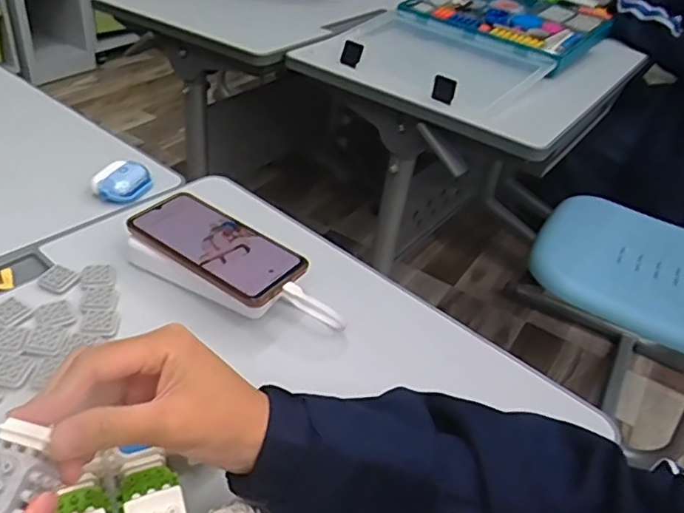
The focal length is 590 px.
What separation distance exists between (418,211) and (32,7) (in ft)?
6.02

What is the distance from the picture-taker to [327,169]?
5.940 feet

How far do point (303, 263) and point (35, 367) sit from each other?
23.0 cm

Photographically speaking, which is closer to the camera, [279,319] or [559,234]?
[279,319]

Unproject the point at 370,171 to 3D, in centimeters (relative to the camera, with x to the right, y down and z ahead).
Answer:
(8.6, -25.6, 179.1)

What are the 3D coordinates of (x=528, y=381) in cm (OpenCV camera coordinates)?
(16.0, 10.7, 51.6)

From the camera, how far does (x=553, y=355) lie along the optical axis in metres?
1.47

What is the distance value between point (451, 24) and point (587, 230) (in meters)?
0.50

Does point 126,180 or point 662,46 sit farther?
point 662,46

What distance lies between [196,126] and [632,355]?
1.18 metres

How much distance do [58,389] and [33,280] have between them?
27.1cm

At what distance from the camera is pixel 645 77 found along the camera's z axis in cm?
177.9

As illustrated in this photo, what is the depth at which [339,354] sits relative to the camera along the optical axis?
50.2 cm

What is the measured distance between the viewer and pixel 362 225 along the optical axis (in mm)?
1817

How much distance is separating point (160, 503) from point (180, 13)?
1687mm

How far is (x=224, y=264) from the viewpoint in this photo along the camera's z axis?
19.92 inches

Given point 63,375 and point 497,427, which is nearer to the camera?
point 63,375

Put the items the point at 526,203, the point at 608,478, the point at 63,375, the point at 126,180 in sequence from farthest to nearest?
the point at 526,203, the point at 126,180, the point at 608,478, the point at 63,375

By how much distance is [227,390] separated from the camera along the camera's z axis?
1.018 feet

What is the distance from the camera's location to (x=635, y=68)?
4.069ft

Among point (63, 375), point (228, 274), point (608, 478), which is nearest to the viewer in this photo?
point (63, 375)

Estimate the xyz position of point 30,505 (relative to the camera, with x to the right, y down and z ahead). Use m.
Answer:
(-0.133, 0.107, 0.247)

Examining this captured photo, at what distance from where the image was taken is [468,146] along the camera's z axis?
956 mm
